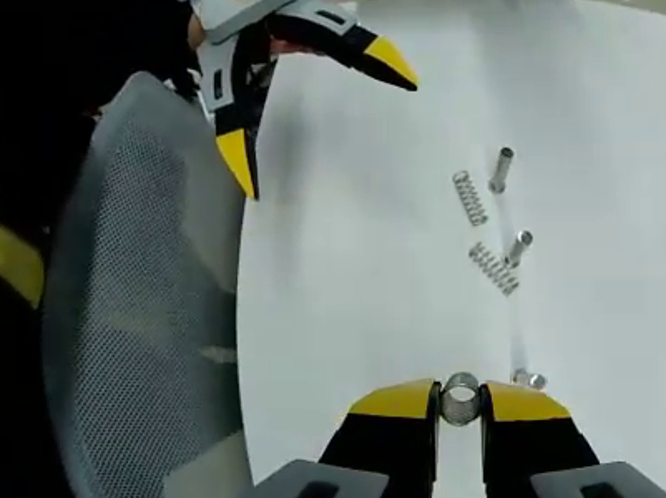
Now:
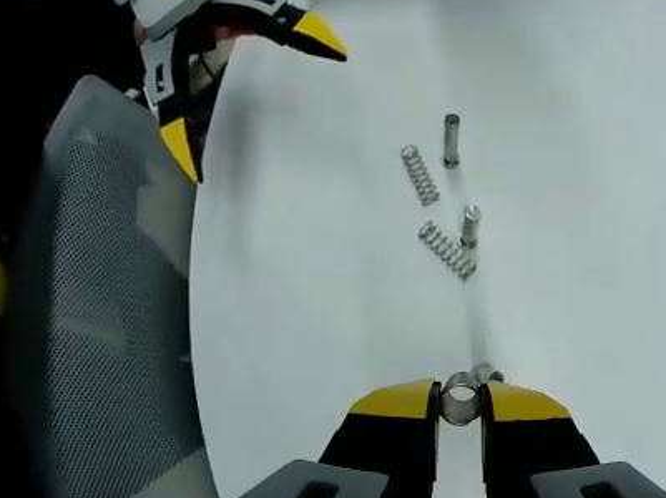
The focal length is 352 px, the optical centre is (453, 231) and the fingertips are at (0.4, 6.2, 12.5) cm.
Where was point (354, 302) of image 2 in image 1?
[406, 312]
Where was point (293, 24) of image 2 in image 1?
[363, 46]
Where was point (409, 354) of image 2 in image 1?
[454, 359]
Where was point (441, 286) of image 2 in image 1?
[487, 300]
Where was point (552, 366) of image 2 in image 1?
[577, 374]
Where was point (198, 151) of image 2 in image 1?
[254, 164]
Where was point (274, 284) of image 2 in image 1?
[327, 293]
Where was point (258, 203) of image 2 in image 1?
[307, 216]
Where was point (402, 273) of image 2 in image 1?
[450, 287]
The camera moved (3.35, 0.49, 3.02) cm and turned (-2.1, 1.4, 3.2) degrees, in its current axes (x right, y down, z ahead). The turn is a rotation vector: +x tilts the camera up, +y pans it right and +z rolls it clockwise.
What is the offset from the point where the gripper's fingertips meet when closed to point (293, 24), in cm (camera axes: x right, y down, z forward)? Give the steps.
In image 1: (363, 46)
Lens distortion: too large to triangulate
Estimated depth ≈ 20.1 cm
Right of the camera ≈ -11.5 cm
Down from the camera ≈ -14.9 cm
Offset = (right, down, depth) - fingertips = (-11.5, -14.9, 20.1) - (0.4, 6.2, 12.5) = (-11.9, -21.1, 7.6) cm
Is that point where the fingertips would close? no
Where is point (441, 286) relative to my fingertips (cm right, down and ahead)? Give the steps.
In image 1: (487, 300)
Lens distortion: small
Without the rotation = (487, 300) rotated by (2.1, -1.4, -3.2) degrees = (482, 285)
Parallax in x = 482 - 441 = 41 px
Pixels from centre = 482 - 453 = 29 px
Depth = (focal length × move right - pixels from centre × move ahead) / parallax = (352 × 3.35 - 29 × 3.02) / 41 = (1179.2 - 87.58) / 41 = 1091.62 / 41 = 26.6 cm
Right of the camera = (x - centre x) × depth / focal length = (441 - 453) × 26.6 / 352 = -0.9 cm
Down from the camera = (y - centre y) × depth / focal length = (286 - 231) × 26.6 / 352 = 4.2 cm
Offset = (right, down, depth) - fingertips = (-0.9, 4.2, 26.6) - (0.4, 6.2, 12.5) = (-1.3, -2.0, 14.1) cm
Is that point where the fingertips would close? no
